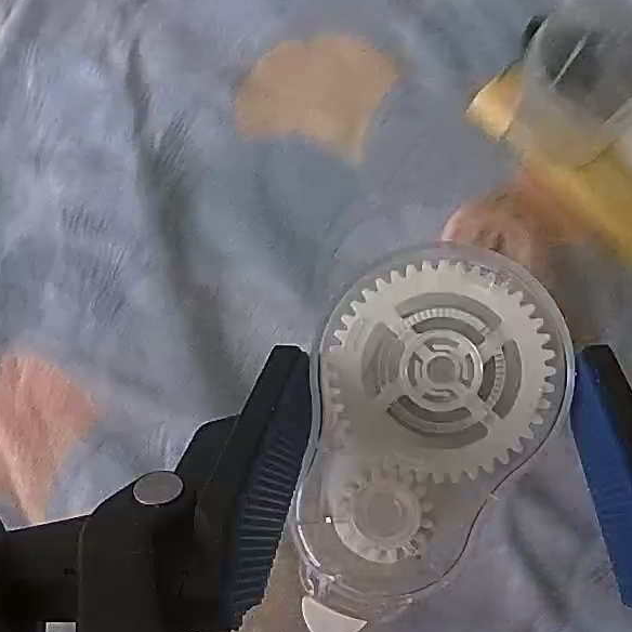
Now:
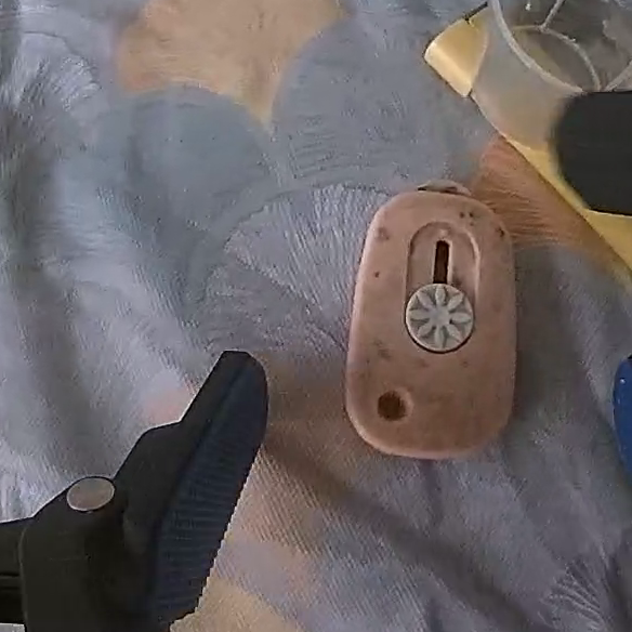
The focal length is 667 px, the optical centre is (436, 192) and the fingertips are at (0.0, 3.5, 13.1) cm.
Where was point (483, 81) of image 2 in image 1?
[520, 121]
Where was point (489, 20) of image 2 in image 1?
[524, 76]
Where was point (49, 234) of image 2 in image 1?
[197, 246]
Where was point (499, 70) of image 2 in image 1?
[531, 112]
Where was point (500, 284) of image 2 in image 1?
[538, 273]
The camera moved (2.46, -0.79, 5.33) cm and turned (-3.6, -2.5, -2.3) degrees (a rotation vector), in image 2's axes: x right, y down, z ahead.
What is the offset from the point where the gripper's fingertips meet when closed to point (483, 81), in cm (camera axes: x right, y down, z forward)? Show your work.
Match in image 1: (520, 121)
Lens distortion: small
With the camera's turn undone = (520, 121) rotated by (3.6, 2.5, 2.3) degrees = (554, 82)
Shift in x = 554 − 483 = 71 px
Pixels from centre = 554 − 436 = 118 px
Depth = (focal length × move right − pixels from centre × move ahead) ÷ shift = (667 × 2.46 − 118 × 5.33) ÷ 71 = (1640.82 − 628.94) ÷ 71 = 1011.88 ÷ 71 = 14.3 cm
Right of the camera = (x − centre x) × depth ÷ focal length = (483 − 436) × 14.3 ÷ 667 = 1.0 cm
Down from the camera = (y − centre y) × depth ÷ focal length = (81 − 192) × 14.3 ÷ 667 = -2.4 cm
Offset = (right, down, depth) − fingertips = (1.0, -2.4, 14.3) − (0.0, 3.5, 13.1) = (1.0, -5.9, 1.2) cm
Between the fingers? no
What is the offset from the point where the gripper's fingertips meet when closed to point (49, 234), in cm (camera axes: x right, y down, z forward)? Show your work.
Match in image 1: (197, 246)
Lens distortion: too large to triangulate
Depth by eye ≈ 12.6 cm
Right of the camera ≈ -8.3 cm
Down from the camera ≈ 0.9 cm
Offset = (right, down, depth) − fingertips = (-8.3, 0.9, 12.6) − (0.0, 3.5, 13.1) = (-8.3, -2.6, -0.5) cm
Between the fingers? no
